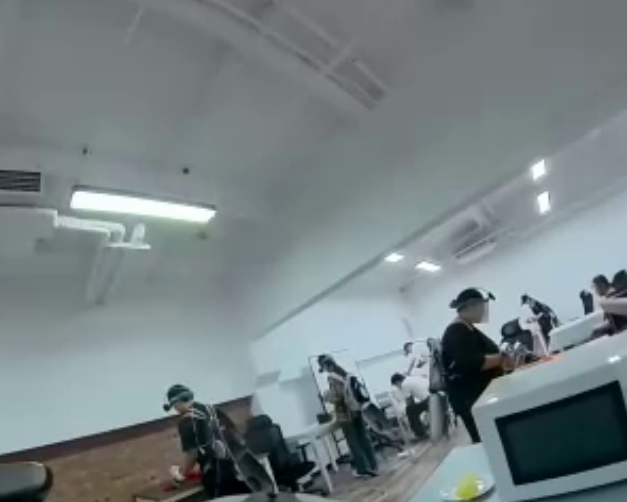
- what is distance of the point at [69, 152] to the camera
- around 215.9 centimeters
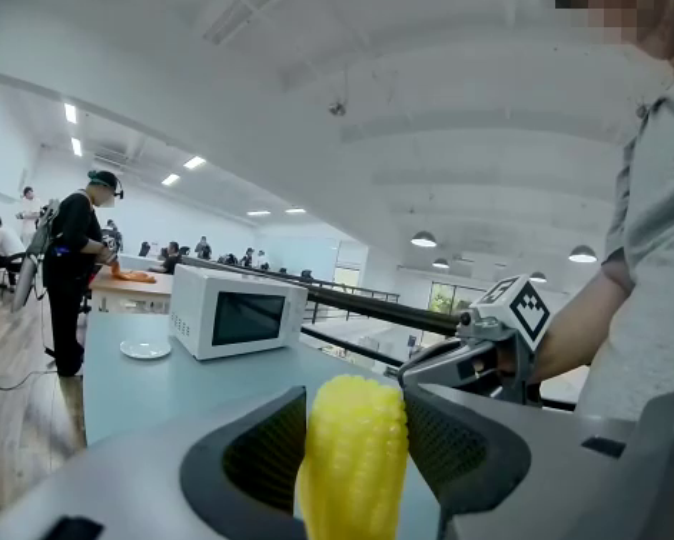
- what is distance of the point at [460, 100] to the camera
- around 224.7 centimeters
